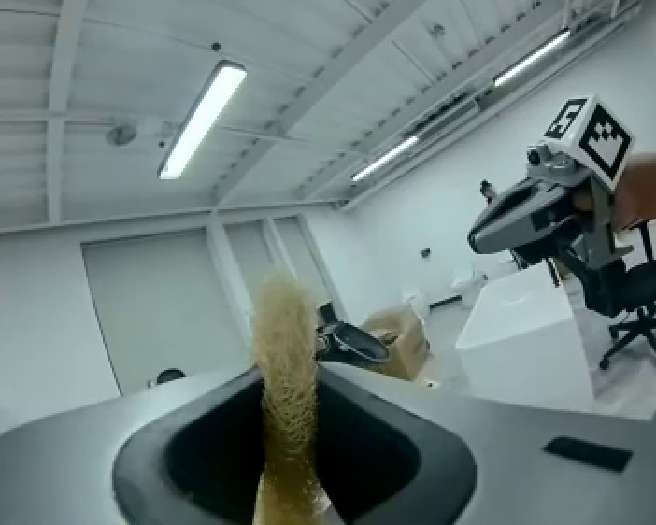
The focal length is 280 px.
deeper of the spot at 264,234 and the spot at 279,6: The spot at 264,234
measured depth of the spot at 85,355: 1.91m
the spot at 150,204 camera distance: 2.74m
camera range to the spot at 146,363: 2.39m
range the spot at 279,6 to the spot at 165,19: 0.75m
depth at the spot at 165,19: 1.05m
